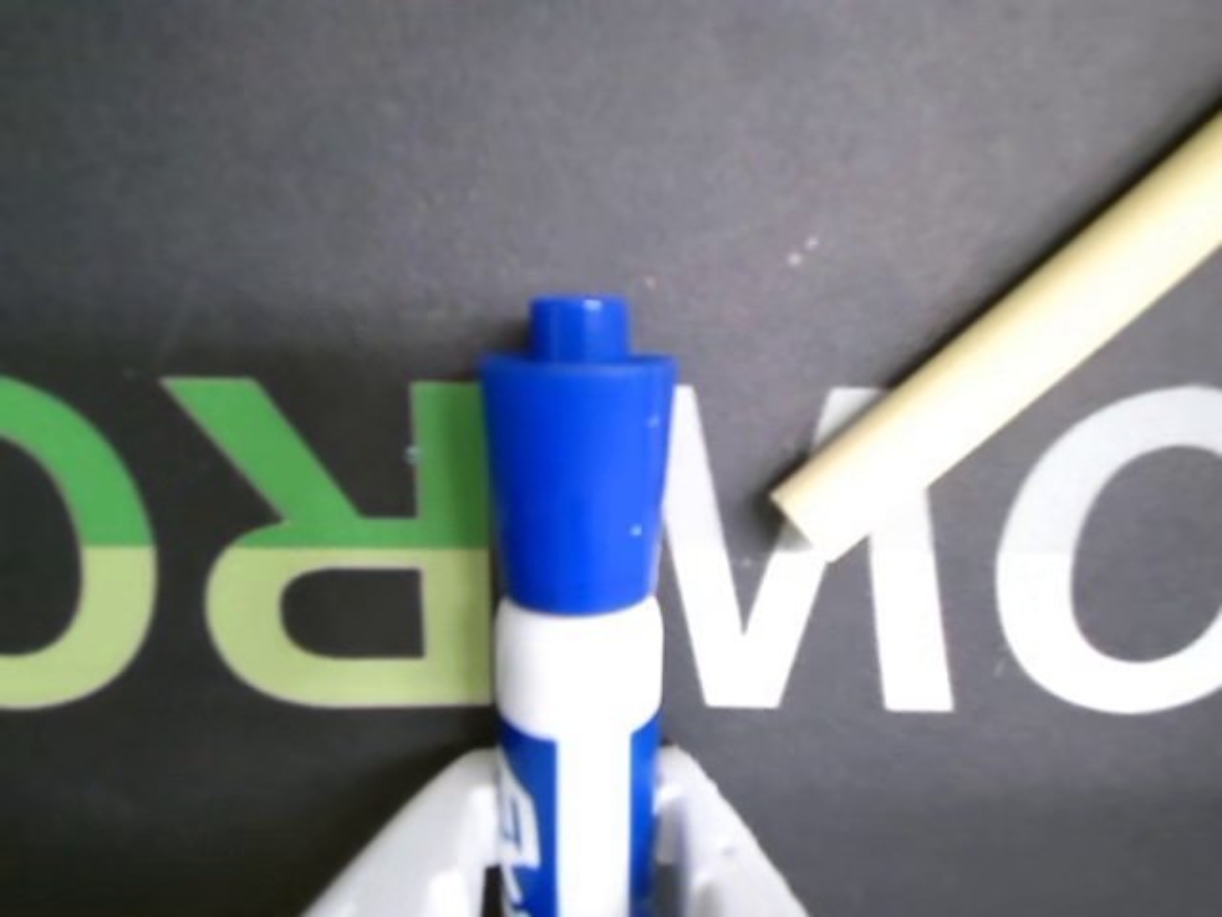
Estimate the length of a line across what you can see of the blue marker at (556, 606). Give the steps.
Real size ≈ 1.5 cm
Opposite edges: (501, 606), (657, 606)
Size in the image = 657 - 501 = 156 px
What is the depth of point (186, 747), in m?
0.081
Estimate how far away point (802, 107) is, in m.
0.065
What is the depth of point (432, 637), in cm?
7.8
